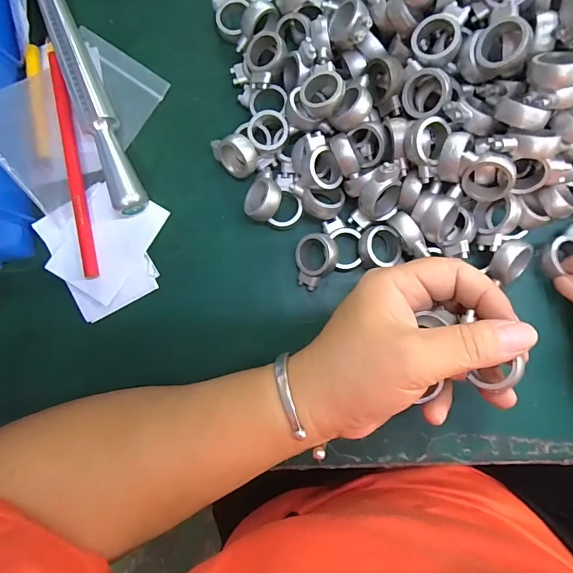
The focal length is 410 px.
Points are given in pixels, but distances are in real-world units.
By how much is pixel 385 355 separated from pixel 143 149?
0.215 m

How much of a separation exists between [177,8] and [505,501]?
433 mm

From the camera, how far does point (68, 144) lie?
0.275 metres

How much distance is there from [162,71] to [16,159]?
110mm

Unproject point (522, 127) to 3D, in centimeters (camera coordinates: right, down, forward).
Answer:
(12.2, -8.2, 21.4)

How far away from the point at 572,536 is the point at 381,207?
11.87 inches

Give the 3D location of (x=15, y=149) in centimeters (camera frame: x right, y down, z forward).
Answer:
(-17.0, -8.6, 25.9)

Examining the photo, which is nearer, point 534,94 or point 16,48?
point 534,94

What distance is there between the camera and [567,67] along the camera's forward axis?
20.1 centimetres

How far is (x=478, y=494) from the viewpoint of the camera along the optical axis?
0.318 metres

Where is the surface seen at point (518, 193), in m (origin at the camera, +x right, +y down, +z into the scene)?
(0.130, -0.052, 0.233)

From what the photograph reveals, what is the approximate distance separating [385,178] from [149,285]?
0.163 metres

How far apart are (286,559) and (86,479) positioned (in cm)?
10.1

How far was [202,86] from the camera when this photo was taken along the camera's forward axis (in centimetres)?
27.9

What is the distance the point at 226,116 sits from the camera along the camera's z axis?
10.87 inches

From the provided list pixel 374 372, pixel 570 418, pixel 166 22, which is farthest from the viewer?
pixel 166 22

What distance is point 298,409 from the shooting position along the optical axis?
0.194 metres

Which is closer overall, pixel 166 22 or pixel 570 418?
pixel 570 418

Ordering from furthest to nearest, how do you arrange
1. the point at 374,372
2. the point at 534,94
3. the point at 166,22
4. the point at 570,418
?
the point at 166,22
the point at 570,418
the point at 534,94
the point at 374,372

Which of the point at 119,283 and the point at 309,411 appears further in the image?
the point at 119,283

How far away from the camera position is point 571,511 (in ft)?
1.087

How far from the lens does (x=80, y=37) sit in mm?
280

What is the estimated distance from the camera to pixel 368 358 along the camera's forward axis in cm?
18.0
